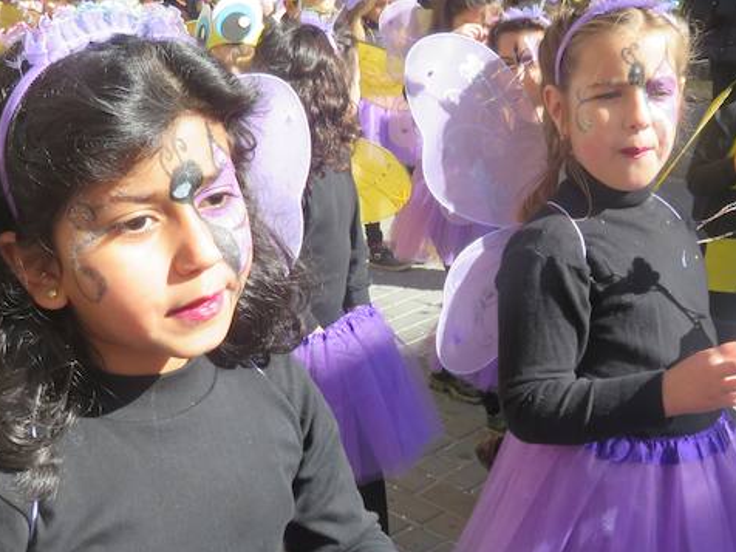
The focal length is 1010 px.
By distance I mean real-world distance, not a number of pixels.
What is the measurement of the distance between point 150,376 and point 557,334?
0.78m

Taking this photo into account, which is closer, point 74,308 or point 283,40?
point 74,308

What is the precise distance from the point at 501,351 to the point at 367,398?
1.26 m

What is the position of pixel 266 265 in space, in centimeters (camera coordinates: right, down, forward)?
(-15, -2, 154)

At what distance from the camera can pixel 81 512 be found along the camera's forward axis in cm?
121

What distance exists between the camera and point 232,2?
372 centimetres

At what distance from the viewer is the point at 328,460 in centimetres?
152

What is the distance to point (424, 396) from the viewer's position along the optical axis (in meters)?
3.33

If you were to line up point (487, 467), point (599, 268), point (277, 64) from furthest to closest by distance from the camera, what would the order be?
1. point (487, 467)
2. point (277, 64)
3. point (599, 268)

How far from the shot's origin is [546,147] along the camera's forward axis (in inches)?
85.1

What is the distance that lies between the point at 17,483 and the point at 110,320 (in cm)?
21

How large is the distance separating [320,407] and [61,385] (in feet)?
1.35

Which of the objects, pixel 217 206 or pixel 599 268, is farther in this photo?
pixel 599 268

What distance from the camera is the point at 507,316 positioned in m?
1.83

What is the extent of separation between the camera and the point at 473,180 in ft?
7.21

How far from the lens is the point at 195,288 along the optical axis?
120cm

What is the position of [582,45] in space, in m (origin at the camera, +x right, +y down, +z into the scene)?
(0.41, -0.44, 1.91)

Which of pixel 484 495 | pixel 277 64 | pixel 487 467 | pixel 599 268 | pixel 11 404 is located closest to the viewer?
pixel 11 404

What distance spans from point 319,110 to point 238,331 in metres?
1.70

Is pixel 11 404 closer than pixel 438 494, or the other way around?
pixel 11 404

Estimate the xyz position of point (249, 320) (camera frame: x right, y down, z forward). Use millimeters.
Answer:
(-168, 64, 1455)

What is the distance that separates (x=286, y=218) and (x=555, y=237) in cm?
49

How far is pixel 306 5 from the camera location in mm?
6320
